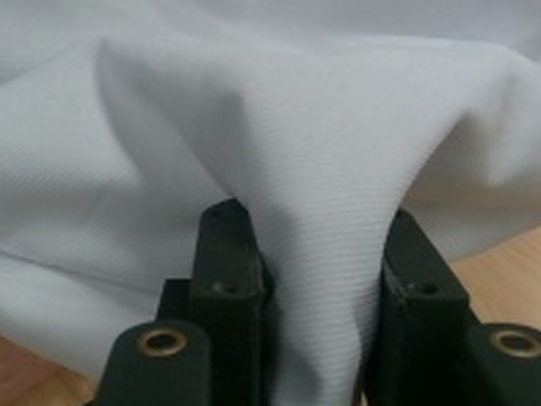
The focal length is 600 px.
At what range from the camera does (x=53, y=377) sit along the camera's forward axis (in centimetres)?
22.7

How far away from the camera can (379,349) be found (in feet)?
0.268

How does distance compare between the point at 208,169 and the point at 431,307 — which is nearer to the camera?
the point at 431,307

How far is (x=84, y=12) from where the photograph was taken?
0.388 feet

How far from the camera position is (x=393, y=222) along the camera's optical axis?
0.095 meters

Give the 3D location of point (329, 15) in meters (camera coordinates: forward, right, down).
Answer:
(0.137, 0.013, -0.043)

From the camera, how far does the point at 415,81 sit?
3.79 inches

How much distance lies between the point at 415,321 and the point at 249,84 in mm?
42

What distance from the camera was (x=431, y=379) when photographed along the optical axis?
0.247ft

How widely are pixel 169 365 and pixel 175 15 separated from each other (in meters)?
0.084

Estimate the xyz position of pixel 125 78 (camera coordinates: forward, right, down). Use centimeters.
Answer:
(10.3, -2.5, -2.1)

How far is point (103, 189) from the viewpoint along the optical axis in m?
0.101

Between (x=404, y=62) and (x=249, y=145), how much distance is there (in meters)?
0.030

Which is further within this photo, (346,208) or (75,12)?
(75,12)

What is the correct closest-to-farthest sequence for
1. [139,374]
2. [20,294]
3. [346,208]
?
[139,374], [346,208], [20,294]

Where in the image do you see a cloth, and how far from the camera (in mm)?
(316, 338), 80 mm

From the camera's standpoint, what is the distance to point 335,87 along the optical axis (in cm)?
9.3

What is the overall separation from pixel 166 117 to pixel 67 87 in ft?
0.062
